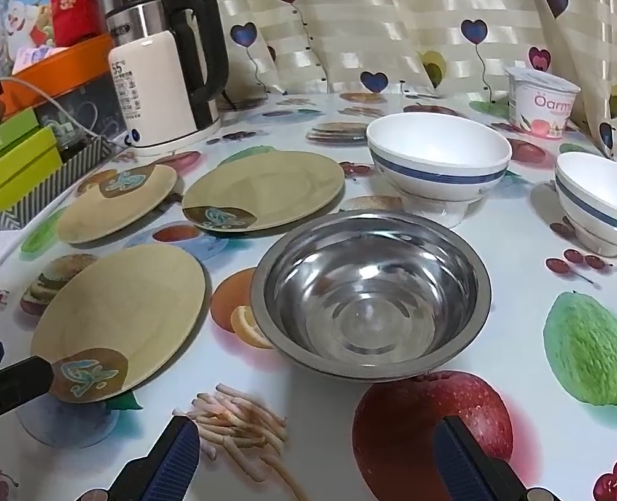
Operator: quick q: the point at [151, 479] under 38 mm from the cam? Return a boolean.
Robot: False
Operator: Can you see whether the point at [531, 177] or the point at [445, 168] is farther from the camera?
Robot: The point at [531, 177].
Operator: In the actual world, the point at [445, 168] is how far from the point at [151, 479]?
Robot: Around 232 mm.
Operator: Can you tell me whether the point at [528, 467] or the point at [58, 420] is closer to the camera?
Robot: The point at [528, 467].
